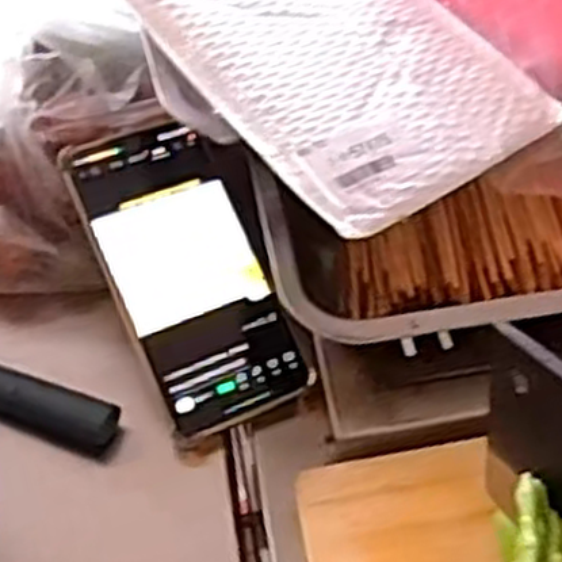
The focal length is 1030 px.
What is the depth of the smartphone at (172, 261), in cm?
53.8
